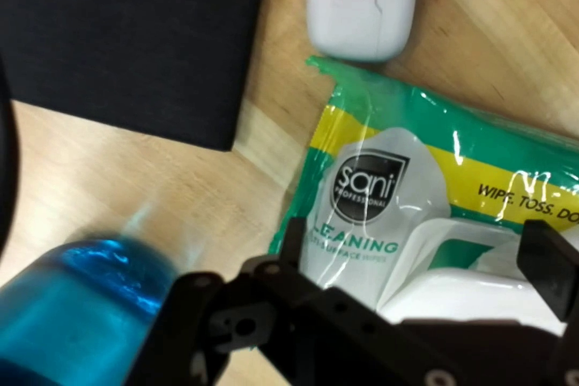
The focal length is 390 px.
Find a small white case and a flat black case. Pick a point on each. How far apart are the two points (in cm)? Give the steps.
Small white case: pixel (362, 27), depth ≈ 16.8 cm
Flat black case: pixel (128, 65), depth ≈ 18.5 cm
Difference across the image ≈ 10.9 cm
Depth difference = 18.5 - 16.8 = 1.7 cm
Distance = √(difference across the image² + depth difference²) = √(10.9² + 1.7²) = 11.0 cm
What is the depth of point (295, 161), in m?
0.222
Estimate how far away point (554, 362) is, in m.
0.076
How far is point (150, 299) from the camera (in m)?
0.235
